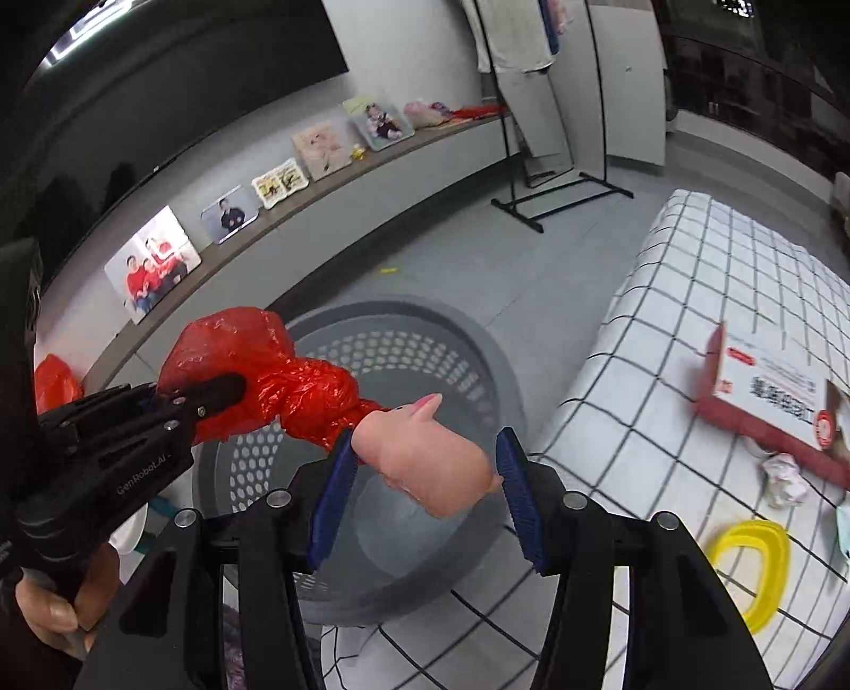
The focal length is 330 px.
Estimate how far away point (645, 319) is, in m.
0.222
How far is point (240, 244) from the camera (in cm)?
74.7
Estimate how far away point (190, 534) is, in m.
0.054
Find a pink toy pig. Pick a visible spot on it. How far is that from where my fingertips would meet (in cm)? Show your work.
Where the fingertips would meet: pixel (429, 452), depth ≈ 12.9 cm
Pink toy pig: pixel (420, 458), depth ≈ 9.3 cm
Ahead = object depth - fingertip depth = 9.3 - 12.9 = -3.6 cm
Right of the fingertips ≈ -0.3 cm
Down from the fingertips ≈ -0.8 cm
Total distance = sqrt(ahead^2 + right^2 + down^2) = sqrt((-3.6)^2 + (-0.3)^2 + (-0.8)^2) = 3.7 cm
